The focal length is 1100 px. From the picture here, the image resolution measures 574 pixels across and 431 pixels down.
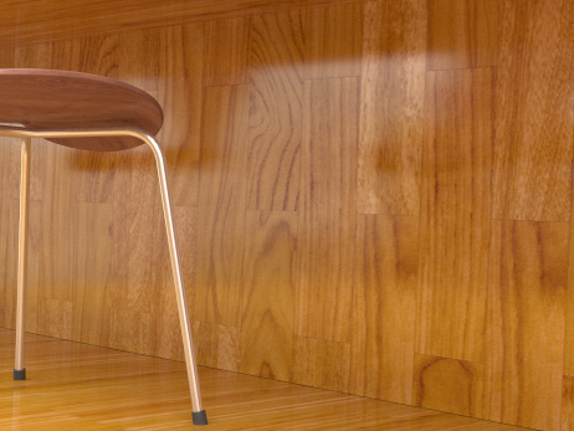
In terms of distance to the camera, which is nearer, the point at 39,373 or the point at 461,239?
the point at 461,239

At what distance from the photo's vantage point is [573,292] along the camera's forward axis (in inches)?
51.3

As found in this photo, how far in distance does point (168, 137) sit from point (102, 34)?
0.85ft

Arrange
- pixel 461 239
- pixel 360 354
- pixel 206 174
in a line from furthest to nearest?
pixel 206 174, pixel 360 354, pixel 461 239

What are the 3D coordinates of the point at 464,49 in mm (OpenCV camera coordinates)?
(232, -218, 1431)

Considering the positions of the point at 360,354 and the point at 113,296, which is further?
the point at 113,296

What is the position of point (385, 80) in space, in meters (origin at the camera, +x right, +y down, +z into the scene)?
(0.14, -0.19, 1.53)

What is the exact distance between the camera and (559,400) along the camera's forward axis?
4.30 feet

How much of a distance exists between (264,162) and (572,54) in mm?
558

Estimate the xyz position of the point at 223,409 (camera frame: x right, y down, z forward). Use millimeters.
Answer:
(-81, 249, 1421)

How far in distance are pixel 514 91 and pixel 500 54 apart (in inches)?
2.2

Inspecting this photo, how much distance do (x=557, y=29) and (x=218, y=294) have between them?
0.72 meters

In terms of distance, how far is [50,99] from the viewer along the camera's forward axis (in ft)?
3.99

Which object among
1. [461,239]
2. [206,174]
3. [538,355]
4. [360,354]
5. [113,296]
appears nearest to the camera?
[538,355]

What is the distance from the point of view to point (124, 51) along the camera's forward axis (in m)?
1.97

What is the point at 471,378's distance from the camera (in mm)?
1408

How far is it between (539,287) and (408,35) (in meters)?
0.40

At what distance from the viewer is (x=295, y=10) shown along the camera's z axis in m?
1.66

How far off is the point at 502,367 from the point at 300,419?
263 millimetres

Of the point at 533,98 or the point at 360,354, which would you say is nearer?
the point at 533,98

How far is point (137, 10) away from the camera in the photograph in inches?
68.2

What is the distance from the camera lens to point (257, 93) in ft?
5.64

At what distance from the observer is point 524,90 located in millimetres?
1359
